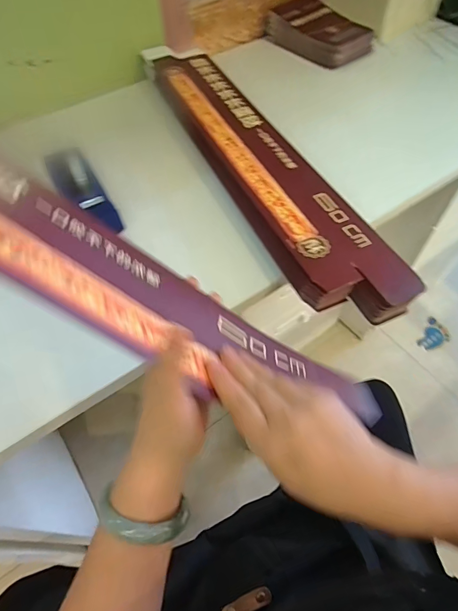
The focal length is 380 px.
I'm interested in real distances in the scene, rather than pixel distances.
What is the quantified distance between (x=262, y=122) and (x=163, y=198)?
212 millimetres

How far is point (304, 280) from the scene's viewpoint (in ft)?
1.539

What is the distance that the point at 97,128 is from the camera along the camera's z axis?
2.197 ft

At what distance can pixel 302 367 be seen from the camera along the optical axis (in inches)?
15.44

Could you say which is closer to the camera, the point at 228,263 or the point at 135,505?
the point at 135,505

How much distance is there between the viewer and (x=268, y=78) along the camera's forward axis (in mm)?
888

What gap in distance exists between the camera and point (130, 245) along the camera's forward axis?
338mm

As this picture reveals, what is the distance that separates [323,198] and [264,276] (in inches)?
5.43

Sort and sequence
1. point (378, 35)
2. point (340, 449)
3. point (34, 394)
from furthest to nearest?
point (378, 35)
point (34, 394)
point (340, 449)

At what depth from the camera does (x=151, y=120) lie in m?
0.714

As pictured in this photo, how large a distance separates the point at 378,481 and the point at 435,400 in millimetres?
1141

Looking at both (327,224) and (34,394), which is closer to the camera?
(34,394)

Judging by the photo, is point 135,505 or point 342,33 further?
point 342,33

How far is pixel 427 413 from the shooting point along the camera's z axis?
1.210 meters

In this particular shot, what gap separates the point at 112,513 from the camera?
0.279m

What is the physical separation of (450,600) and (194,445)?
19.3 cm

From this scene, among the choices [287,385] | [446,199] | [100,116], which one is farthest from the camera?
[446,199]

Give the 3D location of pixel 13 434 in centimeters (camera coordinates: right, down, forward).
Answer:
(-23.2, 13.9, 40.6)

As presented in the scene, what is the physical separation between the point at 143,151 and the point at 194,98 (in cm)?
13.4

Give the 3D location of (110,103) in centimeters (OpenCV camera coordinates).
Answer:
(-22.9, -39.2, 73.1)

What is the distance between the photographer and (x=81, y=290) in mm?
270

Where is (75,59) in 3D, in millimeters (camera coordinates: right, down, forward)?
(-306, -488, 747)

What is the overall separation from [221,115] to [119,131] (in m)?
0.188
